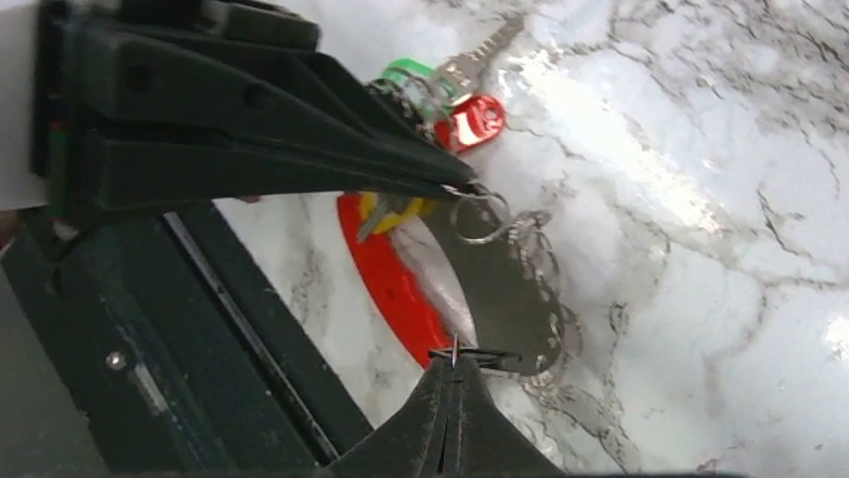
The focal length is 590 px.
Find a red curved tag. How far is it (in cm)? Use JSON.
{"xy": [413, 321], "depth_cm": 27.3}
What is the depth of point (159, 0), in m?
0.180
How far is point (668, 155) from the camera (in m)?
0.240
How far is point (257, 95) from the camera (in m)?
0.178
